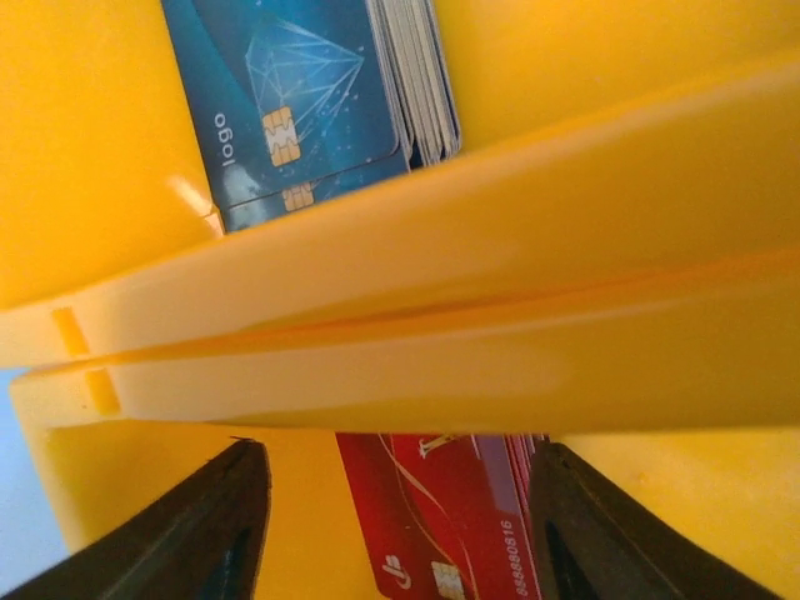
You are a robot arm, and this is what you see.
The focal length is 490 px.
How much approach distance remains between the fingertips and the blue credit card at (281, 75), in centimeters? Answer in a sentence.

The approach depth from the fingertips to the blue credit card at (281, 75) is about 3.6 centimeters.

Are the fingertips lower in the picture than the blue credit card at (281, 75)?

Yes.

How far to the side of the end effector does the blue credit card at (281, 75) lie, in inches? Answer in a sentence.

The side-to-side move that centers the gripper on the blue credit card at (281, 75) is 1.0 inches to the left.

